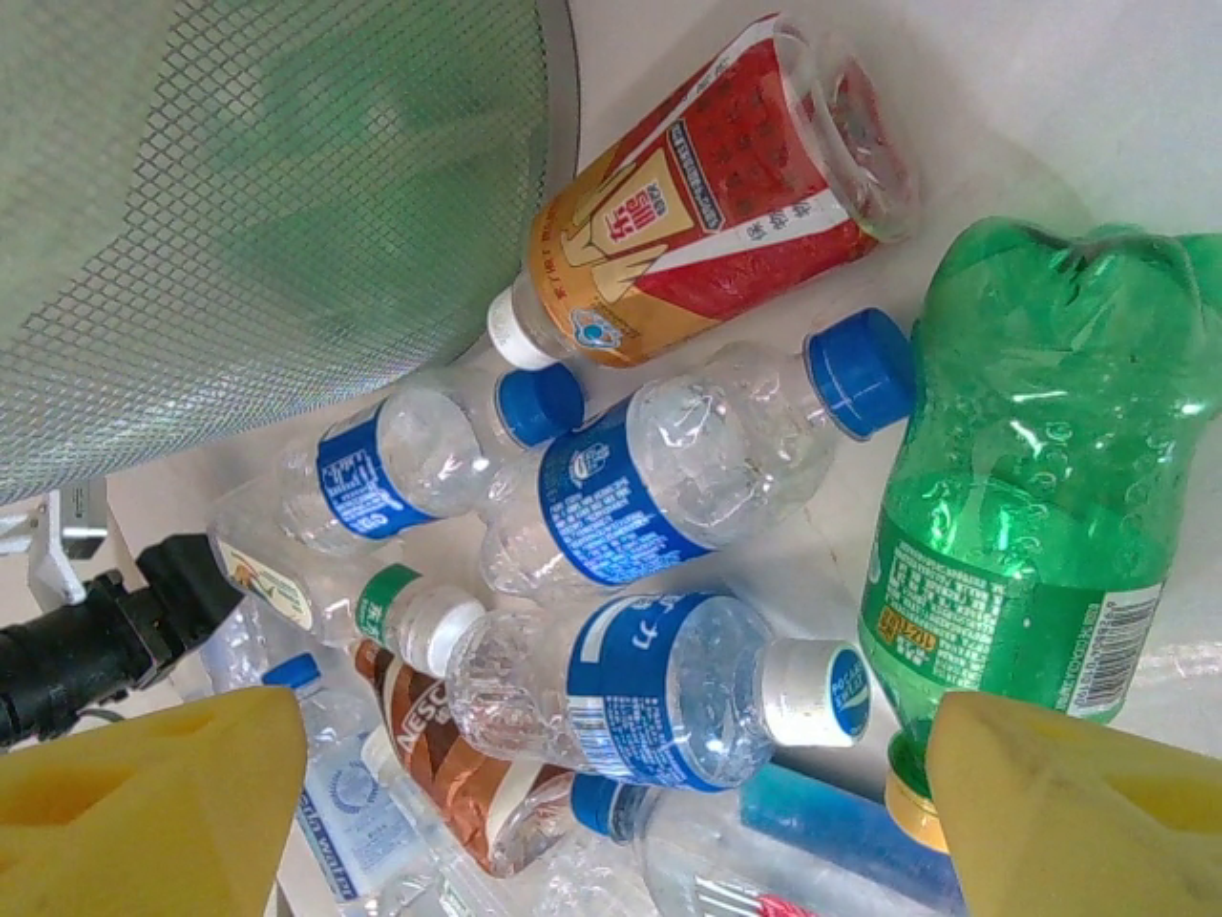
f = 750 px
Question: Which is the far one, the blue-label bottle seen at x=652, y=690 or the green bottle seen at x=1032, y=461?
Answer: the blue-label bottle

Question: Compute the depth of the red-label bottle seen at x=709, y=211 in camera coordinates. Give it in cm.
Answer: 18 cm

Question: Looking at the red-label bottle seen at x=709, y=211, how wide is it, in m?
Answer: 0.05 m

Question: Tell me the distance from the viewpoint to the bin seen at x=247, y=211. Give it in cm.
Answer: 18 cm

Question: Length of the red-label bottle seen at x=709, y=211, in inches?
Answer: 4 in

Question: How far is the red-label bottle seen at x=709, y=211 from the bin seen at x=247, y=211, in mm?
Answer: 111 mm

